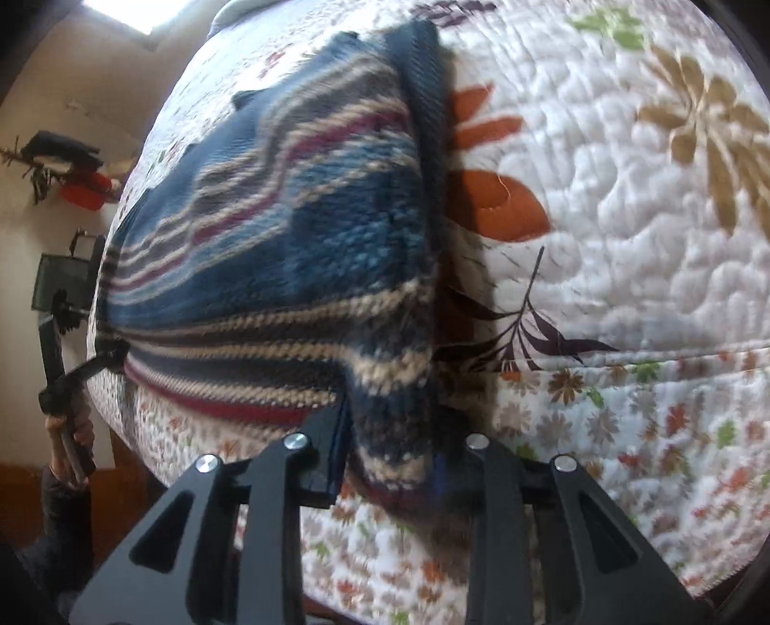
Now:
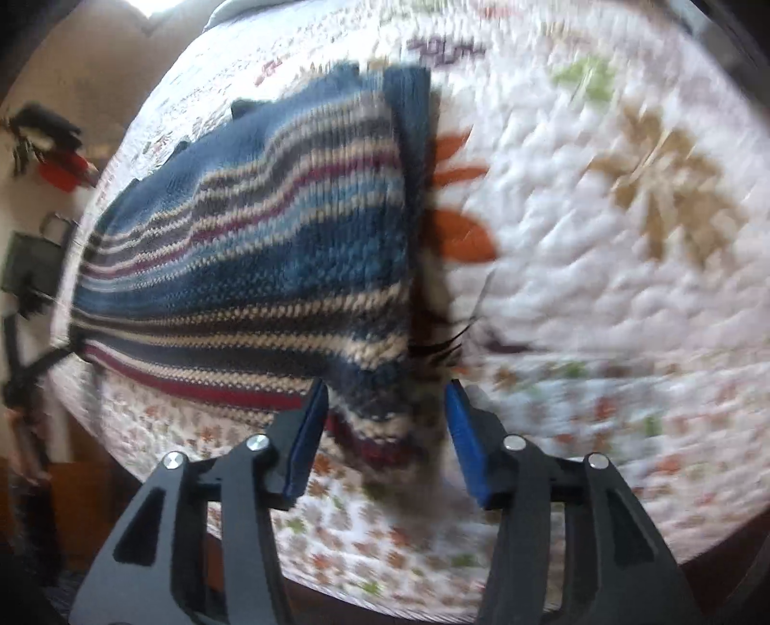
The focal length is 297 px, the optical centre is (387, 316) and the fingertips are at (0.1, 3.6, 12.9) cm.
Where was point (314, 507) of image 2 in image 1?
[339, 533]
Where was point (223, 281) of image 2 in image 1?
[223, 285]
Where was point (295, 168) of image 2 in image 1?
[284, 147]
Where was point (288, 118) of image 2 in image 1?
[279, 96]
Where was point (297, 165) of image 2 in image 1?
[286, 143]
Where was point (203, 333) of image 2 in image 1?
[211, 343]
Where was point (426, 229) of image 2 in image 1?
[453, 196]
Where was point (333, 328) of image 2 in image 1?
[342, 336]
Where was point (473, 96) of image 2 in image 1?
[490, 49]
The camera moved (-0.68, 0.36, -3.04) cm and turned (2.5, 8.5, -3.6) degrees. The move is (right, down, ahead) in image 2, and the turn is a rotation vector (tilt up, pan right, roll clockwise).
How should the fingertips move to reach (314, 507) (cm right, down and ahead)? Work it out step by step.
Match in image 1: (339, 533)
Lens distortion: too large to triangulate
Depth by eye: about 13.8 cm
Right of the camera: about -4.1 cm
Down from the camera: about 10.8 cm
From the fingertips = (right, down, depth) - fingertips = (-4.1, 10.8, 13.8) - (0.1, 3.6, 12.9) = (-4.2, 7.2, 0.9) cm
Would closing now pinch that exact spot? no
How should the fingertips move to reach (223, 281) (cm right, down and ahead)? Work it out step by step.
Match in image 1: (223, 285)
Lens distortion: significant, but it mostly cancels in the depth
Corrected for the turn = (223, 285) rotated by (-2.5, -8.5, 3.6) degrees = (163, 283)
Parallax in x = 163 - 223 = -60 px
Pixels from centre = 163 - 387 = -224 px
Depth = (focal length * move right - pixels from centre * move ahead) / parallax = (297 * (-0.68) - (-224) * (-3.04)) / (-60) = (-201.96 - 680.96) / (-60) = -882.92 / (-60) = 14.7 cm
Right of the camera: about -9.2 cm
Down from the camera: about -2.0 cm
From the fingertips = (right, down, depth) - fingertips = (-9.2, -2.0, 14.7) - (0.1, 3.6, 12.9) = (-9.3, -5.6, 1.8) cm
Would closing now pinch that exact spot? no
